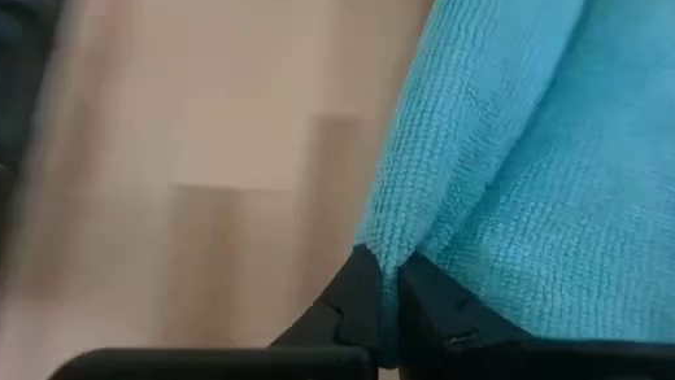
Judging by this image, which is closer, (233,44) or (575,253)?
(575,253)

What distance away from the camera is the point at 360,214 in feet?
0.412

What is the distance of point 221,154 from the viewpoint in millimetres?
136

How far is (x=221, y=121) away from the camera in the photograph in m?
0.138

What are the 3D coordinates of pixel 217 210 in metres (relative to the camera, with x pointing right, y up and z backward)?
(-0.038, -0.006, -0.132)

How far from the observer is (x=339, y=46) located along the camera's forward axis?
0.455ft

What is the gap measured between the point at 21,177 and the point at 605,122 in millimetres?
182

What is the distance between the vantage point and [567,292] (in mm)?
108

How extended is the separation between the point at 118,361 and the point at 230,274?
94mm

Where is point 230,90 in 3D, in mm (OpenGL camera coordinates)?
(-36, 33, -140)

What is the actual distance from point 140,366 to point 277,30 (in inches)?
5.07

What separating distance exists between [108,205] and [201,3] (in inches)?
3.07

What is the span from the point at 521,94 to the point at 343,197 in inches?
2.32

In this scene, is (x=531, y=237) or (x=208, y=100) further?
(x=208, y=100)

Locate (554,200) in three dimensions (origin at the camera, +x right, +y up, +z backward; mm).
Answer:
(59, -3, -115)

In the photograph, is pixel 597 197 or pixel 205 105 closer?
pixel 597 197

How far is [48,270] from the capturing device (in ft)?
0.442

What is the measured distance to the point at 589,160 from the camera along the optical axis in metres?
0.119

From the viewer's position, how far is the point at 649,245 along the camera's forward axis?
0.113 meters

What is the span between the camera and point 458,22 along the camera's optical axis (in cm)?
11.2

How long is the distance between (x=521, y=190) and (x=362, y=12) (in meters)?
0.077
